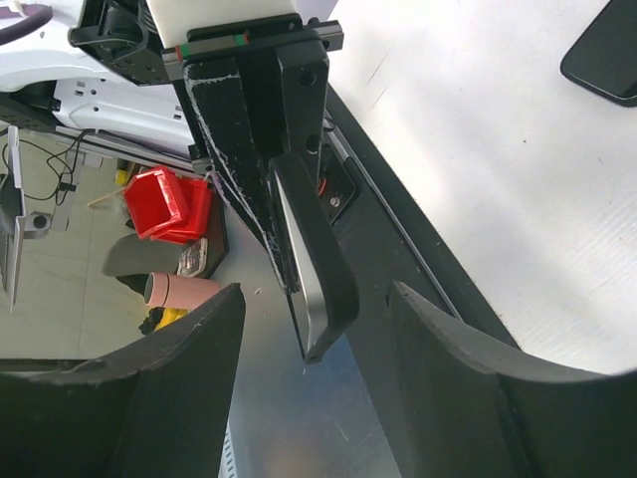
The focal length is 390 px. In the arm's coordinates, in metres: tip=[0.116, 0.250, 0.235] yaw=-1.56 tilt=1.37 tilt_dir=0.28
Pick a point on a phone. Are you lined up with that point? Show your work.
Phone: at (600, 62)
Spot straight below the gripper: (566, 332)
Error right in the image ≈ 0.067 m
Error up in the image ≈ 0.189 m
Image right, in the arm's axes = (cos(yaw), sin(yaw)) = (cos(-1.56), sin(-1.56)) = (0.011, -1.000)
Image up, in the arm's axes = (-sin(yaw), cos(yaw)) = (1.000, 0.011)
Move = error right × image right + error up × image up = 0.067 × (0.011, -1.000) + 0.189 × (1.000, 0.011) = (0.190, -0.065) m
Goal = tip + move = (0.116, 0.250) + (0.190, -0.065) = (0.306, 0.185) m
Distance to move = √(0.190² + (-0.065)²) = 0.201 m
Lined up (within 0.02 m)? 0.201 ≥ 0.02, so no
